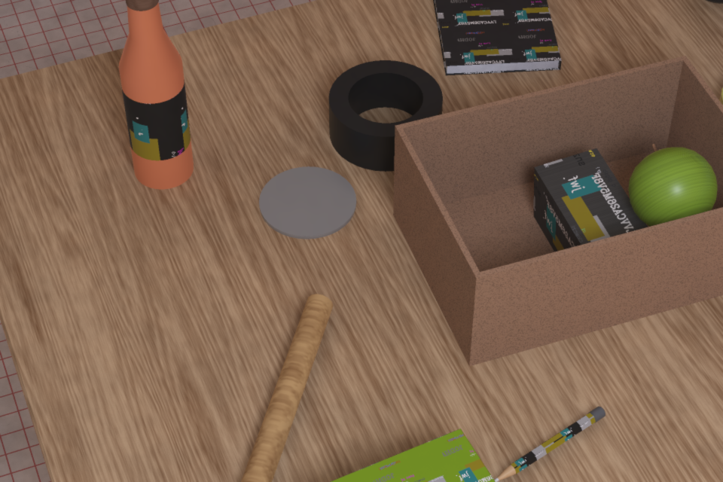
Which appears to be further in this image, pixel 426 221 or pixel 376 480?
pixel 426 221

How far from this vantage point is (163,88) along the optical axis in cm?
148.6

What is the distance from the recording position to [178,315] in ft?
4.82

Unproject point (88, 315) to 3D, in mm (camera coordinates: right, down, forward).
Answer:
(-253, 69, 1468)

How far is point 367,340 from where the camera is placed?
1.45 meters

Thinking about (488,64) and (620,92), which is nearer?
(620,92)

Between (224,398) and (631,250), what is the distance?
0.38m

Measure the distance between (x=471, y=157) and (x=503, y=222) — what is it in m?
0.07

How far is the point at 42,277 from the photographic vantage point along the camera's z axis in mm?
1500

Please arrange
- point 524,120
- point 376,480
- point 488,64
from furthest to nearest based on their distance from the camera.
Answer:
point 488,64 → point 524,120 → point 376,480

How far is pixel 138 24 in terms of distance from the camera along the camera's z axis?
56.90 inches

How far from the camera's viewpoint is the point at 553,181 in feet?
4.87

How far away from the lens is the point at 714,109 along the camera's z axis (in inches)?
58.77

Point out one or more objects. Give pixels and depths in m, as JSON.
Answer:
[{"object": "pencil", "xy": [552, 443], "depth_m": 1.357}]

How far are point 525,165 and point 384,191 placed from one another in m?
0.14

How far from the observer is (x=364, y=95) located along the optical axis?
64.56 inches

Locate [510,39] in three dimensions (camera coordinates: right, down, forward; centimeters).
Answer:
(16.2, -21.8, 171.5)

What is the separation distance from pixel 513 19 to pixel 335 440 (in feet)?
1.92
